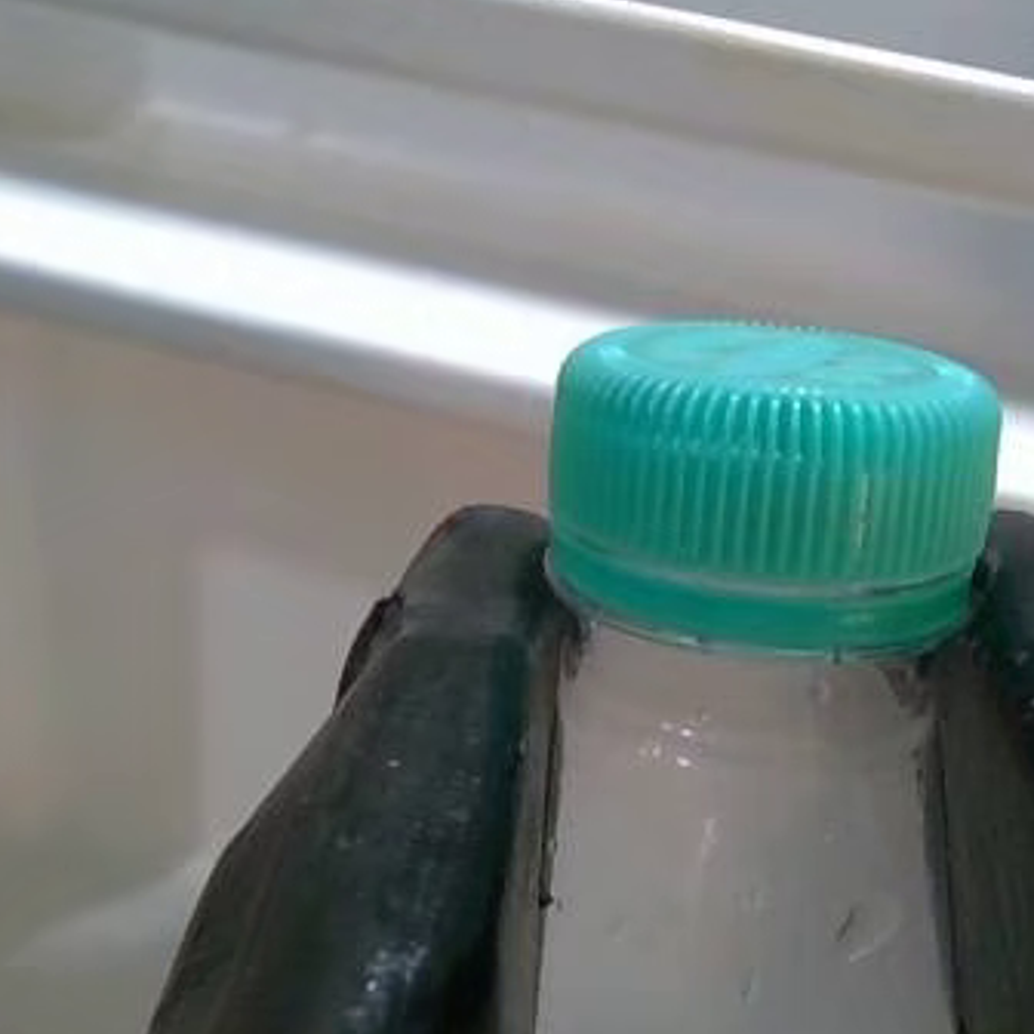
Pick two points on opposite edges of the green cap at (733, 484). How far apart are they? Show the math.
True size ≈ 2.9 cm
Edges: (552, 467), (988, 509)
Apparent size = √((988 - 552)² + (509 - 467)²) = 438 px
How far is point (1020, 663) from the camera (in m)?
0.073
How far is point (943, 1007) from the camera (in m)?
0.087
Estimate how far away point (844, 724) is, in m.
0.083
